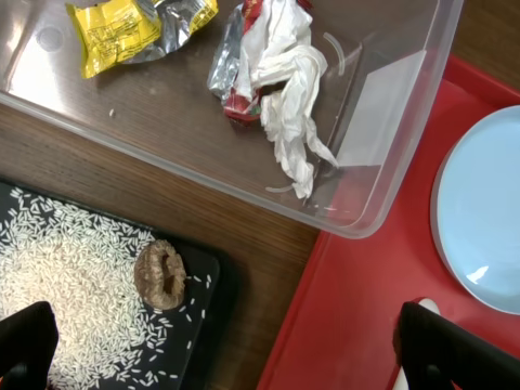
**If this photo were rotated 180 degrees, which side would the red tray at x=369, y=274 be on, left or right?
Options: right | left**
left

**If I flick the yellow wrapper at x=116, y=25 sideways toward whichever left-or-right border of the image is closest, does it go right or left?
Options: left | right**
left

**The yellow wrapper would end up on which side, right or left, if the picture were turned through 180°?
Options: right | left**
right

